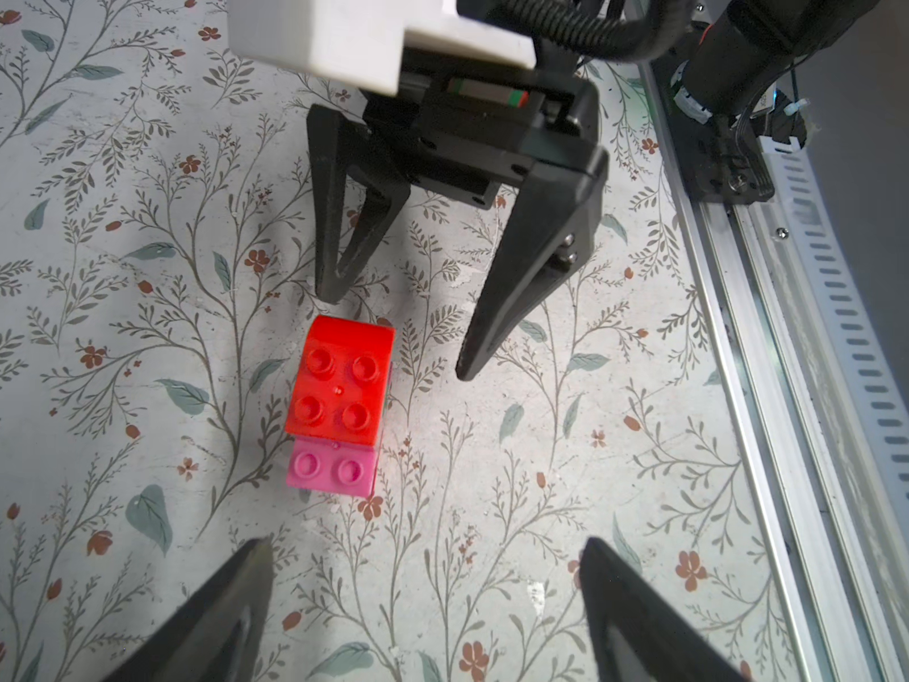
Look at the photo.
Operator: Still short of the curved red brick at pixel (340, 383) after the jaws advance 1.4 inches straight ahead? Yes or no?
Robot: yes
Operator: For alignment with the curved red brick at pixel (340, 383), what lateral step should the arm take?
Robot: left 3.3 centimeters
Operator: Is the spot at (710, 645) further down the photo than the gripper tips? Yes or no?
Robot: yes
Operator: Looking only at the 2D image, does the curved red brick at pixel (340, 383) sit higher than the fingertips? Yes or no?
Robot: yes
